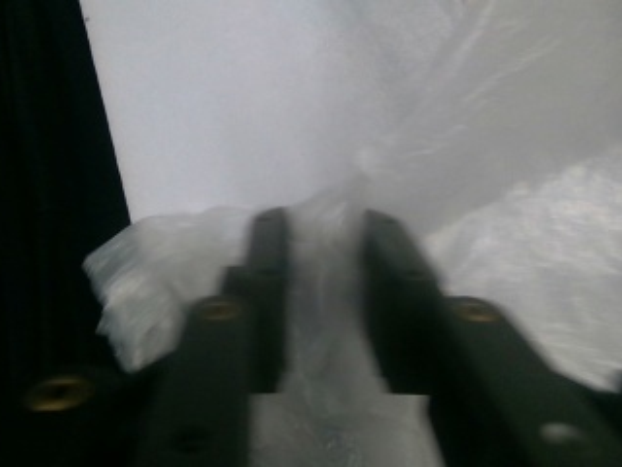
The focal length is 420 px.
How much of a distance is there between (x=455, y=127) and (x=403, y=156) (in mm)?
18

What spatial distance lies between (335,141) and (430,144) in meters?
0.03

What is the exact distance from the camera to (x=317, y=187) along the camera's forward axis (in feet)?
0.41

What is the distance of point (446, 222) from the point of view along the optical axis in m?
0.12

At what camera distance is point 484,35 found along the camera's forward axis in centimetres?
13.3

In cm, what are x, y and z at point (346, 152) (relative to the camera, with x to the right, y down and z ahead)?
(1.1, -2.4, 12.8)

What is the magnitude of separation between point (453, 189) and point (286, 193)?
4.8cm

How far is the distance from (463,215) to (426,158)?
0.02m

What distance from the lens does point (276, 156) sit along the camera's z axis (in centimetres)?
12.7

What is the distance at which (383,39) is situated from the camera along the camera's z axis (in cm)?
13.0

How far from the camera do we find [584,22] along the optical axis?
15.1 cm

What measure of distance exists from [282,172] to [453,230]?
0.05m

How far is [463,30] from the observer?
0.13m

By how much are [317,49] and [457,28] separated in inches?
1.73

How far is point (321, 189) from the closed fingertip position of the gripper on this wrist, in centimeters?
2.4

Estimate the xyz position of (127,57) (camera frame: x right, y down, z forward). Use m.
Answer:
(-0.061, -0.059, 0.137)

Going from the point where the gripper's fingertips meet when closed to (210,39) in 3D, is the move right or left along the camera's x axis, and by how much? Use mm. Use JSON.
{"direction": "left", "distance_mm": 36}

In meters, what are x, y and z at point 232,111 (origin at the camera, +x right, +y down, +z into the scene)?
(-0.026, -0.040, 0.136)

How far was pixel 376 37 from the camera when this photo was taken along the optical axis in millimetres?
131

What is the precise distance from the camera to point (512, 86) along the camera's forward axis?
0.425 ft

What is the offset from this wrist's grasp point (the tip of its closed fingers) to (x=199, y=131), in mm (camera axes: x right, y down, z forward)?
(-40, -40, 24)
